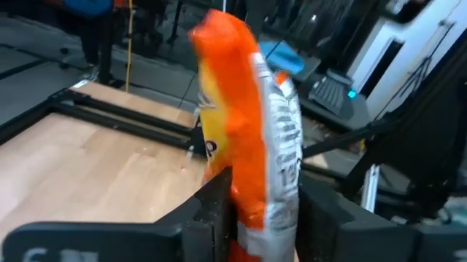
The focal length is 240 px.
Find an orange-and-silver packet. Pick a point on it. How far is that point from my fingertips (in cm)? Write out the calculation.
Where the fingertips would meet: pixel (257, 174), depth ≈ 11.0 cm
Orange-and-silver packet: pixel (251, 196), depth ≈ 8.4 cm
Forward = object depth − fingertip depth = 8.4 − 11.0 = -2.6 cm
Right of the fingertips ≈ -0.5 cm
Down from the fingertips ≈ 0.4 cm
Total distance = √(forward² + right² + down²) = √((-2.6)² + (-0.5)² + 0.4²) = 2.7 cm
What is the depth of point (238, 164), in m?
0.09
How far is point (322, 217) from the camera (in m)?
0.07
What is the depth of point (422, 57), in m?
2.55
